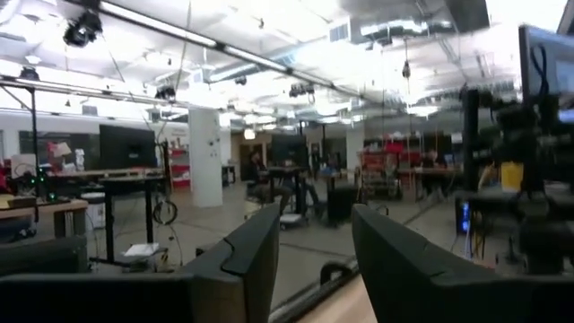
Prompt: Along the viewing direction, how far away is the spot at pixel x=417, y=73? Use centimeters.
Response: The camera is 458.9 centimeters from the spot at pixel x=417, y=73.

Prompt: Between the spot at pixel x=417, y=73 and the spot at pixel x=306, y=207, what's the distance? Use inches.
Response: Approximately 109.4 inches.

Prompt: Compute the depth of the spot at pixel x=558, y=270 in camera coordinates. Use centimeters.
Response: 51.4 centimeters or so.

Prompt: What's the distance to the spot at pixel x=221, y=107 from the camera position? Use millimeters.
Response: 4946 millimeters from the camera.

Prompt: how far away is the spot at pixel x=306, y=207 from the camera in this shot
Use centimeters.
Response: Roughly 407.3 centimeters.

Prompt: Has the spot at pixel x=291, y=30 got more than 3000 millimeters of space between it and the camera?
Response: yes

